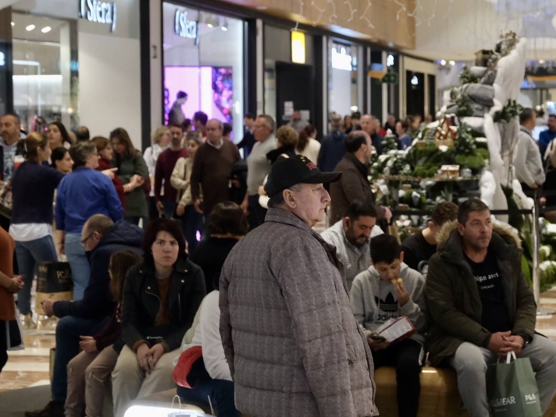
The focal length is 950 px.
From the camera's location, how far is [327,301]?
2.95 meters

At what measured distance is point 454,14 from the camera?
2248 centimetres

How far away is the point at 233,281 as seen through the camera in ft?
10.4

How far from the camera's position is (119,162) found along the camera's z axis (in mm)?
9498

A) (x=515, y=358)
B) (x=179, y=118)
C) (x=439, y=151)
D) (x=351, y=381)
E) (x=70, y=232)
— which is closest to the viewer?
(x=351, y=381)

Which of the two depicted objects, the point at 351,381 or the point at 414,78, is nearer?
the point at 351,381

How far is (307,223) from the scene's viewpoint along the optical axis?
313cm

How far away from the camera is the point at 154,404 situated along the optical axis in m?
4.28

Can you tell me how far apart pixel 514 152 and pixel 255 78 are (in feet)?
27.0

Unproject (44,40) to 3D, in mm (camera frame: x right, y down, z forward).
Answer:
(-2948, -2128, 12079)

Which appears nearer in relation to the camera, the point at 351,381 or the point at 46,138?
the point at 351,381

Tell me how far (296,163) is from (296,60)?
1492 centimetres

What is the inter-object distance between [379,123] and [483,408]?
14.0m

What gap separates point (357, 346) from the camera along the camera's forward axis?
10.0 feet

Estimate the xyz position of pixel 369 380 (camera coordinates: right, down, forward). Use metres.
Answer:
(0.29, 0.56, 3.09)

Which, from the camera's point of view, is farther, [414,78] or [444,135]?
[414,78]

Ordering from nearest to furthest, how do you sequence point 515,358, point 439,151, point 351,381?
point 351,381
point 515,358
point 439,151

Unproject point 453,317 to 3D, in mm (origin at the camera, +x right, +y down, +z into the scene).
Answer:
(904, 558, 4895)

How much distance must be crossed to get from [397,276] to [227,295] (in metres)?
1.91

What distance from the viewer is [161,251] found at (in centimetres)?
493

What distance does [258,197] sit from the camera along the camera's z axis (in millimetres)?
9900

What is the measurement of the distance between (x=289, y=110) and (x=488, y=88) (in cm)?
1031

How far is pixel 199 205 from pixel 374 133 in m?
6.54
